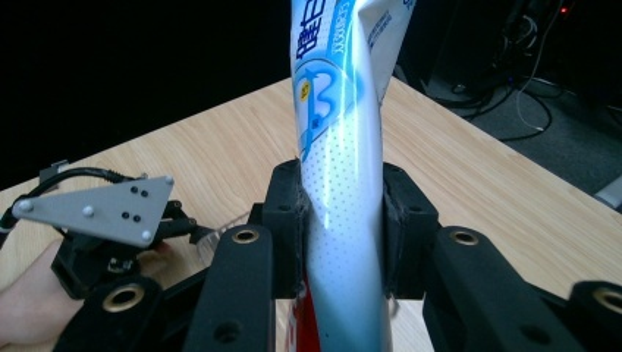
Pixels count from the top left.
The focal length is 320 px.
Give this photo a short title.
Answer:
Gripper Holding a Tube Over a Table
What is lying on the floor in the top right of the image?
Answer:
Dark cables
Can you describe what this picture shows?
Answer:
A black gripper holds an upright white and blue tube above a light wooden table, with a person's hand and another device at the left.
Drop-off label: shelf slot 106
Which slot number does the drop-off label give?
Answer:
The label gives slot 106.
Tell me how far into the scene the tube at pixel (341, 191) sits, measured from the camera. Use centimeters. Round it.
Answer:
around 8 centimeters
